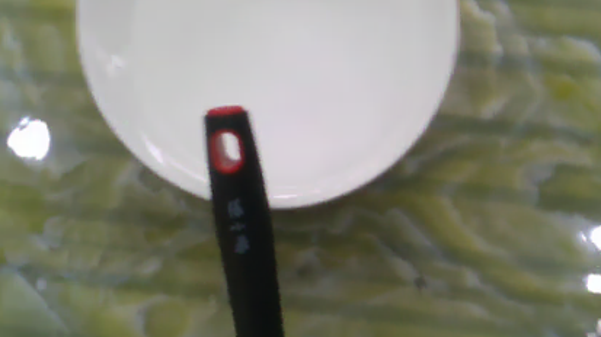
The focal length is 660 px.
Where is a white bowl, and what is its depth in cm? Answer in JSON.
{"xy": [306, 37], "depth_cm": 38.1}
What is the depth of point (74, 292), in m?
0.40
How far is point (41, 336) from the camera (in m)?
0.40
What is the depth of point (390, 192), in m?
0.40
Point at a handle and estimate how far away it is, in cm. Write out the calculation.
Location: (235, 170)
Edge pixels: (221, 256), (272, 248)
Size in the image = √((272 − 221)² + (256 − 248)²) = 52 px
Actual size ≈ 2.3 cm
Depth = focal length × actual size ÷ size in the image = 660 × 2.3 ÷ 52 = 29.2 cm
